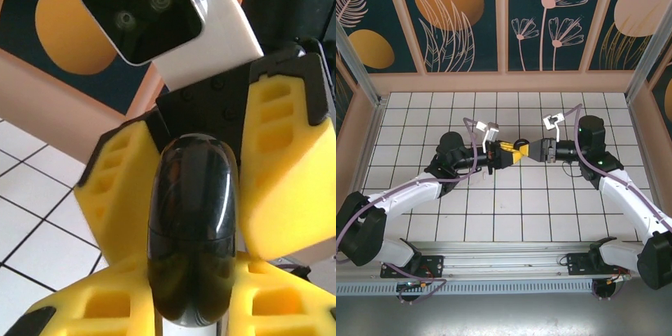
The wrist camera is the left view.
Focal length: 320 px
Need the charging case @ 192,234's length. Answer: 44 mm.
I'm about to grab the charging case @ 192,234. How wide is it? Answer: 18 mm.
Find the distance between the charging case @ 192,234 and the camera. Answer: 64 mm.
